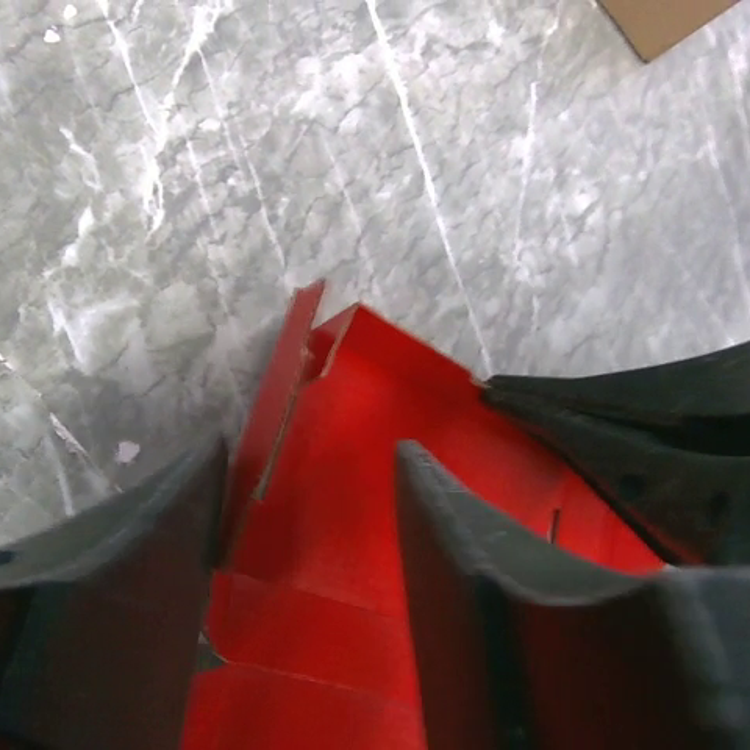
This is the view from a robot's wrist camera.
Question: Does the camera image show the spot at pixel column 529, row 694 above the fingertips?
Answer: no

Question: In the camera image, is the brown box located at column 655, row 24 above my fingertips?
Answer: yes

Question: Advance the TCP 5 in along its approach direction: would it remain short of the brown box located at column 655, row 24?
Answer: yes

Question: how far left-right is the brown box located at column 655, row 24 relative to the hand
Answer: 0.171 m right

